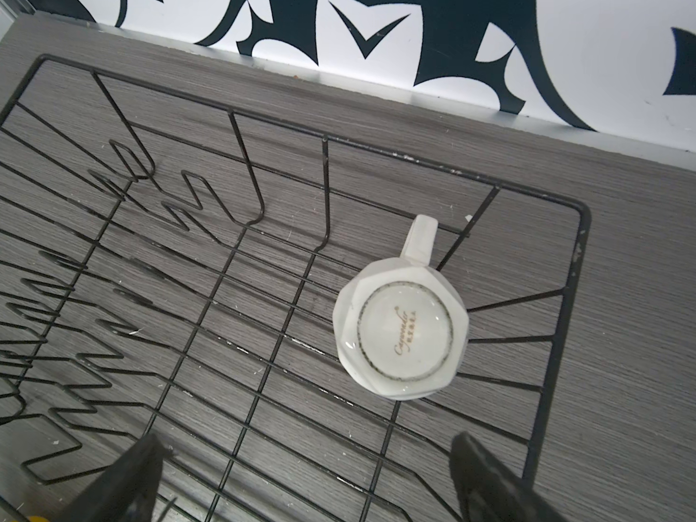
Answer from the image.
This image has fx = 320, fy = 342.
### If the robot's leftward approach in the camera view was meant to end in line with the white cup, which error did it make, stopped short or overshot?
overshot

### Moving the dish rack @ (106, 299) the least distance sideways to touch a side border, which border, right or left, would it touch?
left

